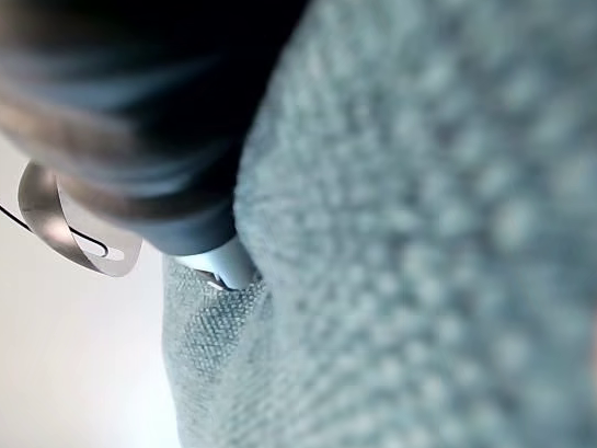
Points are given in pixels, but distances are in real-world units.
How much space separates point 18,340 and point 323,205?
3.947 ft

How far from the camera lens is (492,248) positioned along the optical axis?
1.93 inches

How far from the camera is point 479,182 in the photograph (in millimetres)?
50

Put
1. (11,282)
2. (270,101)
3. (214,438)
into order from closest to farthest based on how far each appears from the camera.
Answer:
(270,101)
(214,438)
(11,282)

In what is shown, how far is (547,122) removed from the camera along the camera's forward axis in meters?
0.046

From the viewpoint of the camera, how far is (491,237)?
0.161ft

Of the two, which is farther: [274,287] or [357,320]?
[274,287]

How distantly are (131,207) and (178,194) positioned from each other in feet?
0.050

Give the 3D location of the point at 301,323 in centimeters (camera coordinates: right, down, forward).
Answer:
(0.1, 2.1, 7.0)

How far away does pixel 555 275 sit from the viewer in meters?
0.045

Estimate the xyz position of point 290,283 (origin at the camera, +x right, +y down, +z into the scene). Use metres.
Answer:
(-0.002, 0.013, 0.073)

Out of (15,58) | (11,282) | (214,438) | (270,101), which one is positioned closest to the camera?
(15,58)

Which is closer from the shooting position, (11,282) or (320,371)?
(320,371)

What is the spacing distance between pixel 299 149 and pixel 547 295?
4.4 centimetres

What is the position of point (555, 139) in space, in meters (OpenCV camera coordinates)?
(0.032, -0.010, 0.045)

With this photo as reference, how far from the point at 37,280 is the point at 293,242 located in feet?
3.578

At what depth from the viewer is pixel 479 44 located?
49 mm

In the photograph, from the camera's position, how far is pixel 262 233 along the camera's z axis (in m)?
0.080

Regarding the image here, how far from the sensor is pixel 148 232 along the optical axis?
0.098 m

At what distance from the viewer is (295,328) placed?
0.238 feet

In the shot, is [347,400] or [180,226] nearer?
[347,400]

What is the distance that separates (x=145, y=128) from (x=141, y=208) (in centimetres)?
3.4

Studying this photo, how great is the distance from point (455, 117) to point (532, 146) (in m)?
0.010
